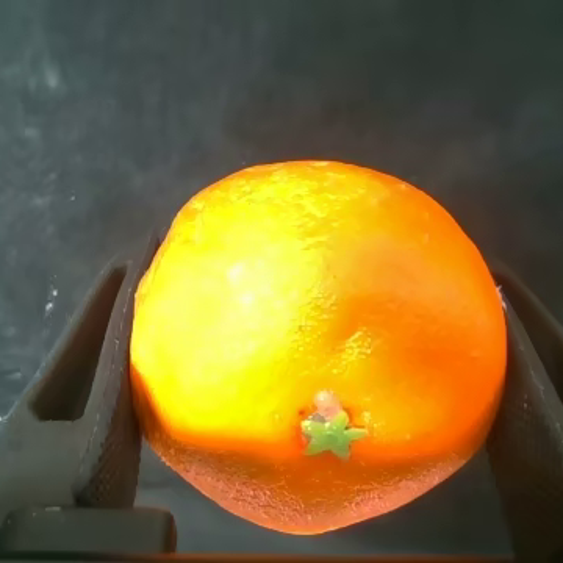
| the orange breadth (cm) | 6.9 |
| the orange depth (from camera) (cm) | 8.1 |
